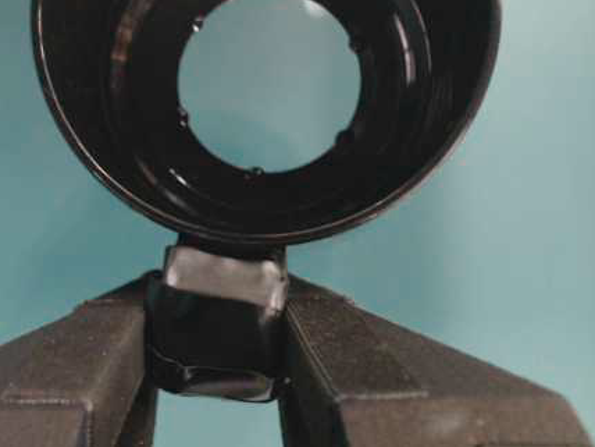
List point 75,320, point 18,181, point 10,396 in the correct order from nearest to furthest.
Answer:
point 10,396, point 75,320, point 18,181

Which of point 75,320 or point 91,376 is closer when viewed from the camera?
point 91,376

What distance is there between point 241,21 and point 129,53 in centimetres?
8.8

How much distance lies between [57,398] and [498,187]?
171 mm

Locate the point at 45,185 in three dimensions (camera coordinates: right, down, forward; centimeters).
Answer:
(-6.7, -1.0, 23.2)

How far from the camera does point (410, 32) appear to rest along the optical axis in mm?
156

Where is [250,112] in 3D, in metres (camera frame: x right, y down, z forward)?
(-0.012, -0.029, 0.235)

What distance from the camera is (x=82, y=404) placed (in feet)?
0.29

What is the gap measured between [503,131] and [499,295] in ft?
0.14

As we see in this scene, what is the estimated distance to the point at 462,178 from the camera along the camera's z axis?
23.9cm

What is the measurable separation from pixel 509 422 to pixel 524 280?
152 millimetres

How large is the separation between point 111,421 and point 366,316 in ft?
0.14

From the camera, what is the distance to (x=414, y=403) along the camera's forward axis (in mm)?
93

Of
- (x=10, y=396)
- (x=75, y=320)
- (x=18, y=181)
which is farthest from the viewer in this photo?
(x=18, y=181)

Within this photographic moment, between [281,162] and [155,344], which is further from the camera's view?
[281,162]

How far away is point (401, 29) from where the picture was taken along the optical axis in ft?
0.52

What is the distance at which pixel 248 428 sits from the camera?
0.741 feet

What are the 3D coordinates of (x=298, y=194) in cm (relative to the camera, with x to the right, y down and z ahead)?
(0.0, -0.5, 15.8)

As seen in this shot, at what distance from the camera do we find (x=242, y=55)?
23.8 centimetres

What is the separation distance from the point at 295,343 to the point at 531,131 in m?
0.14

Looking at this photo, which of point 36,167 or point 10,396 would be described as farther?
point 36,167

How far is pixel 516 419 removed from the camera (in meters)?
0.09

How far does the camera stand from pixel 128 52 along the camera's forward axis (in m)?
0.15
